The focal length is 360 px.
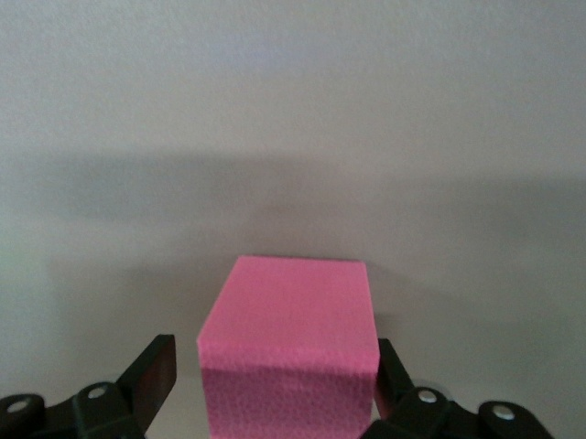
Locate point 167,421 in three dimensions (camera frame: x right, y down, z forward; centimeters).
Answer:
(-8.0, 12.3, 21.9)

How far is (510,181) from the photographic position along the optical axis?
0.495 ft

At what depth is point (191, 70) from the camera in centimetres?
14.6

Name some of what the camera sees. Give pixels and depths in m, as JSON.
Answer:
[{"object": "brighter pink block", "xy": [288, 352], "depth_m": 0.115}]

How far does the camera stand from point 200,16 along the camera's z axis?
0.14m

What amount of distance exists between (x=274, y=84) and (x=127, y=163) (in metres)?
0.08

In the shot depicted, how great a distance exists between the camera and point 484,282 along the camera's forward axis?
16.8cm

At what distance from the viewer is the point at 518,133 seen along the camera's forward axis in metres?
0.14

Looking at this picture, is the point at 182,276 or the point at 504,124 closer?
the point at 504,124

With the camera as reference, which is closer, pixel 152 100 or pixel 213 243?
pixel 152 100

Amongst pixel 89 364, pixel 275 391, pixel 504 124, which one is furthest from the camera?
pixel 89 364

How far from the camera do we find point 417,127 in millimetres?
147

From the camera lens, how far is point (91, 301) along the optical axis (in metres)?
0.19

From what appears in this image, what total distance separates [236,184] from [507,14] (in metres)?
0.12

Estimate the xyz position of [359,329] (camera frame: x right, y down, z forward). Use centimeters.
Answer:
(2.2, 3.7, 12.3)

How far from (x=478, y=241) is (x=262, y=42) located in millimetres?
128

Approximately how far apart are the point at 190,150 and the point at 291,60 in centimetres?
5.8

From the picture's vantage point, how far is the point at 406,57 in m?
0.14
